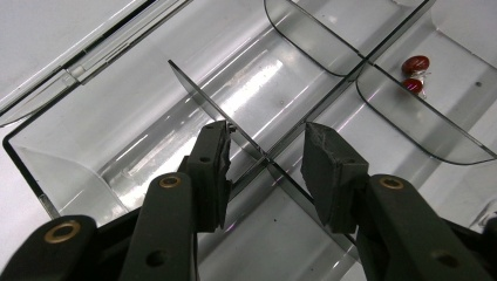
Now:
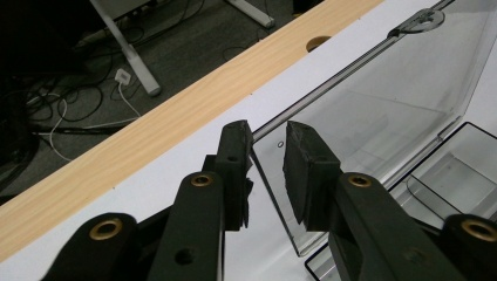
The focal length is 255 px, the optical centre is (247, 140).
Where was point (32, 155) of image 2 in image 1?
out of view
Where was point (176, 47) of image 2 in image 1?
out of view
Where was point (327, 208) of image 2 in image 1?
on the gripper
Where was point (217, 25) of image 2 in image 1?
out of view
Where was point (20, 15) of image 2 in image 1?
out of view
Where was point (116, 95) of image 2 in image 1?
out of view
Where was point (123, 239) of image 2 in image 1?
on the gripper
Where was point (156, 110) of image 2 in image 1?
out of view
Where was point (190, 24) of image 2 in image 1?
out of view
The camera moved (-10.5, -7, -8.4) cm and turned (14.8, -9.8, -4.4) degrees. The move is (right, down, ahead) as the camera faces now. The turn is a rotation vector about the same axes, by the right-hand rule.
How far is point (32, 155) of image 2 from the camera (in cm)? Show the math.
In image 1: out of view, so can't triangulate
Depth by eye ≈ 118.5 cm
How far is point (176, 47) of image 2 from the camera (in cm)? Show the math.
In image 1: out of view, so can't triangulate
Depth by eye ≈ 146.3 cm
